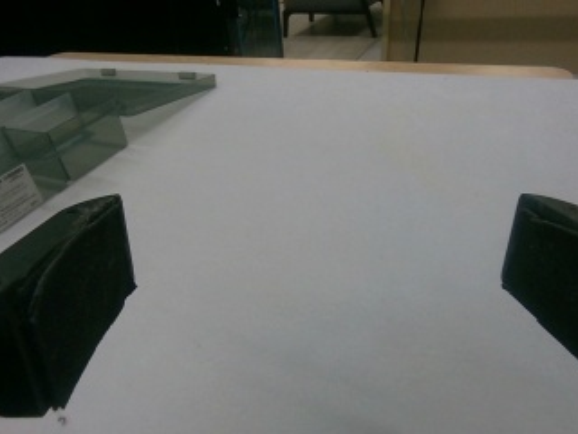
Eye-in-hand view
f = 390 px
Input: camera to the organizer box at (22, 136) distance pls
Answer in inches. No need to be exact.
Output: 11 in
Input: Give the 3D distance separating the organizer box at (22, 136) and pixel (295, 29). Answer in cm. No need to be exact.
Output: 324 cm
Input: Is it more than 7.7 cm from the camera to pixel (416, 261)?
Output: yes
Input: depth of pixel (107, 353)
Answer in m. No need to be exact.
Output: 0.16 m
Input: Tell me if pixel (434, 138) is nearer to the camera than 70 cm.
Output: yes
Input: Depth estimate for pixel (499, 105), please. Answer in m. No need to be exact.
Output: 0.32 m
